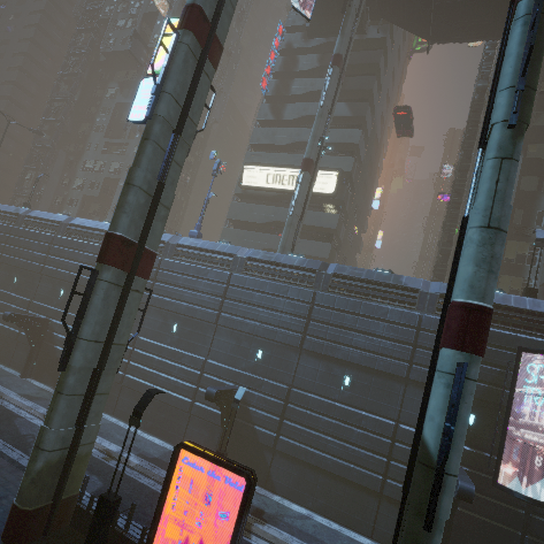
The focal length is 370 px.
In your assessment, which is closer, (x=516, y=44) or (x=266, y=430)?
(x=516, y=44)

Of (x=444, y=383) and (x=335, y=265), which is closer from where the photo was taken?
(x=444, y=383)

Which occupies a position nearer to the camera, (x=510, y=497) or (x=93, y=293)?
(x=93, y=293)

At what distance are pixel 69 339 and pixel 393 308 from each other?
1646 cm

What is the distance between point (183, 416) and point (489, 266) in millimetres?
20716

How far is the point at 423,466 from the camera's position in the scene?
788 cm

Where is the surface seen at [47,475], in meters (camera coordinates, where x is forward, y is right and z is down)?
(10.91, -7.12, 6.47)

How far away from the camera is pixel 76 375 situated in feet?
37.4

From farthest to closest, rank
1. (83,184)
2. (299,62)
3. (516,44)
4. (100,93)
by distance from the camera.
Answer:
(100,93) > (83,184) > (299,62) > (516,44)

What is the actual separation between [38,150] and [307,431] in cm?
5914

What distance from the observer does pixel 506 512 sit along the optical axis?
17.1m

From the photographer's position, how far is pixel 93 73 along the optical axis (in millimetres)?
57364

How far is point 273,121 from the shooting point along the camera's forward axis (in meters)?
41.9

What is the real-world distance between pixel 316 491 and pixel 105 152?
173 ft

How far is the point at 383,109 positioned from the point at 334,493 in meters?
42.1

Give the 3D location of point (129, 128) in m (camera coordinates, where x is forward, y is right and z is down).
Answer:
(54.77, -21.48, -21.33)

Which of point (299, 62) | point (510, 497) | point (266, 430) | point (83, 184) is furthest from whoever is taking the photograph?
point (83, 184)

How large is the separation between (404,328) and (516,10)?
14355 millimetres

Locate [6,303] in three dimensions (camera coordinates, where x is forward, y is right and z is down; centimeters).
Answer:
(3134, -2385, 284)

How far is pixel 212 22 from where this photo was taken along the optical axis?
14.6m

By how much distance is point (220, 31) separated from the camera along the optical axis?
15.2 metres

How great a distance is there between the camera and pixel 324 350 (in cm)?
2157

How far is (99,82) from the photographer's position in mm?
57511
